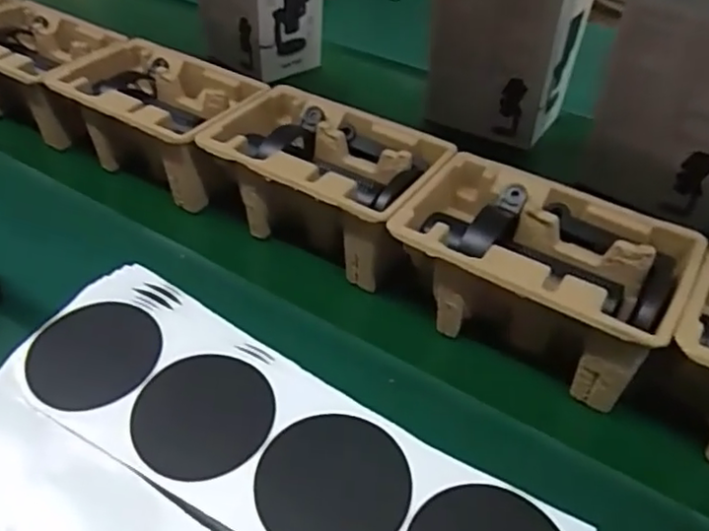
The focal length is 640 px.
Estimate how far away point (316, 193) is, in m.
0.613
